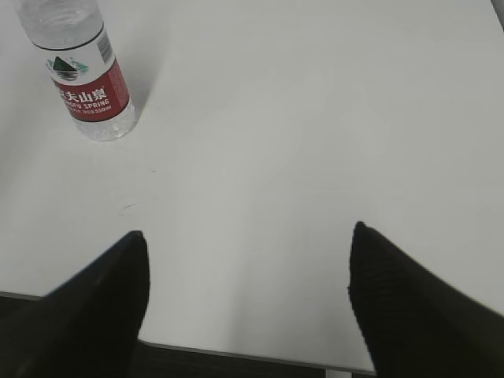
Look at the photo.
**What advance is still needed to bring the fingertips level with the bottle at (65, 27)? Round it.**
Along the gripper's pointing direction, the bottle lies ahead of the fingertips by 24 cm.

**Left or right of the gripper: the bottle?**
Relative to the gripper, the bottle is on the left.

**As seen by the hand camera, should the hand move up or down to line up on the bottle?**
For pointing at the bottle, the required shift in the wrist image is up.

